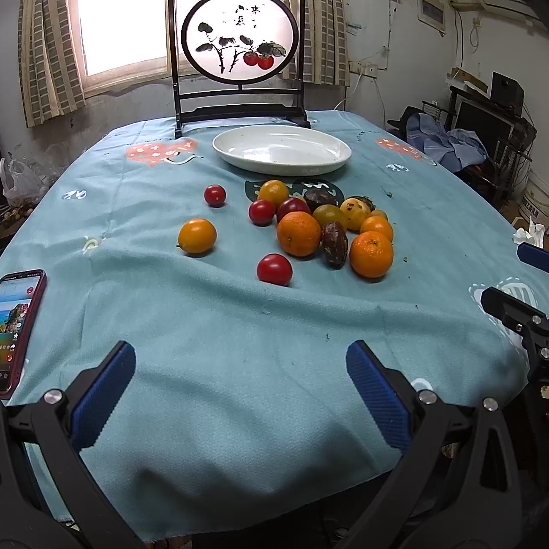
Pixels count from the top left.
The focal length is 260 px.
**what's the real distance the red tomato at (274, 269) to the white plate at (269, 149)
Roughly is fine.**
350 mm.

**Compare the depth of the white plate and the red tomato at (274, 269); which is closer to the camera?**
The red tomato.

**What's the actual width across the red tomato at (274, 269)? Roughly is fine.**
31 mm.

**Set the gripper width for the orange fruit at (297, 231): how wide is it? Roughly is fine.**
43 mm.

